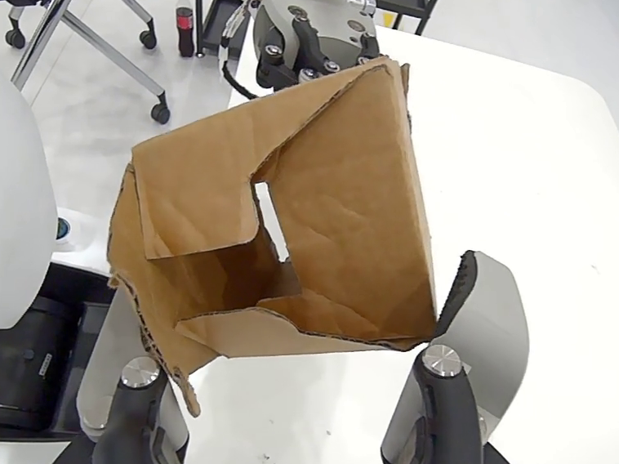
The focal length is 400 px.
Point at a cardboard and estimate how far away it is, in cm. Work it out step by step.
Position in the image: (347, 266)
Opposite edges: (238, 106), (314, 352)
Span in pixels = sqrt((314 - 238)**2 + (352 - 106)**2) = 257 px
Real span ~ 7.7 cm
Distance = focal length * real span / span in pixels = 400 * 7.7 / 257 = 12.0 cm
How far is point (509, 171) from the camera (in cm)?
50.1
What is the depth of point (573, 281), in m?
0.44
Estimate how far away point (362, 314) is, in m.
0.13
